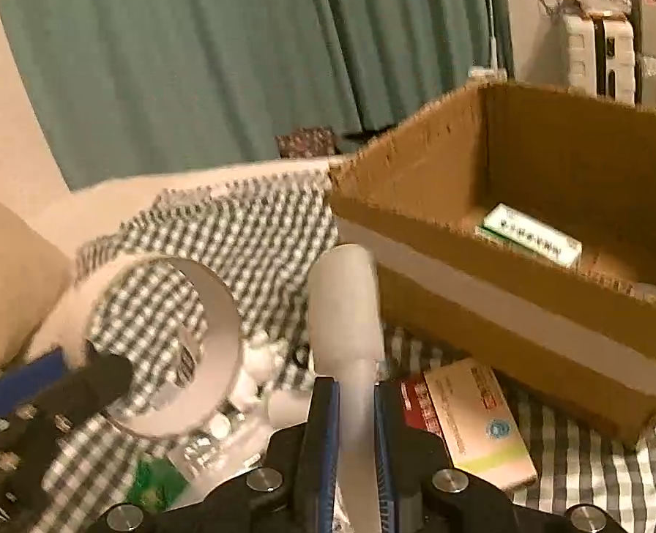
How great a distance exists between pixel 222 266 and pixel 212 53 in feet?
3.745

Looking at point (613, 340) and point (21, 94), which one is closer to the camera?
point (613, 340)

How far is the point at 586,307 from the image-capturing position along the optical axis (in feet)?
0.694

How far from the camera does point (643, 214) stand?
0.356 metres

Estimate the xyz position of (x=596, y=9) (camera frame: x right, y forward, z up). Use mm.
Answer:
(959, 1237, 950)

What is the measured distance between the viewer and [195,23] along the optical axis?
132.5cm

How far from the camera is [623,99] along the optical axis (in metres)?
1.341

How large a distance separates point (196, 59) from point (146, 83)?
0.241 meters

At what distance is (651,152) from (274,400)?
0.395 metres

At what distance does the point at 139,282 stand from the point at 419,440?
49.0cm

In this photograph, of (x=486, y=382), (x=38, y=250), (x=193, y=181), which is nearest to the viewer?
(x=486, y=382)

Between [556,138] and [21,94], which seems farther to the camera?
[21,94]

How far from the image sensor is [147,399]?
42.1cm

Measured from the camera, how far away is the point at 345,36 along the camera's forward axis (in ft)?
6.801

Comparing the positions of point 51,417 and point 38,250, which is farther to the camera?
point 38,250

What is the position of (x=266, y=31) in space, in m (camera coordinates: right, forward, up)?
(-0.274, 1.757, 1.015)

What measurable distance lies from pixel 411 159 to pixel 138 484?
1.189ft

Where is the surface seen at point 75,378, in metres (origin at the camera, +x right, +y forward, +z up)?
(-0.093, 0.143, -0.040)

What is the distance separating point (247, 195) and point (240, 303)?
0.734 ft

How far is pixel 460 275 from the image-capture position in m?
0.273

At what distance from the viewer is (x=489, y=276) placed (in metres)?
0.255

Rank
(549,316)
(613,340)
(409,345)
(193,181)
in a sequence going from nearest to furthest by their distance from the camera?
(613,340)
(549,316)
(409,345)
(193,181)

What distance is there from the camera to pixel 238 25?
149.5cm
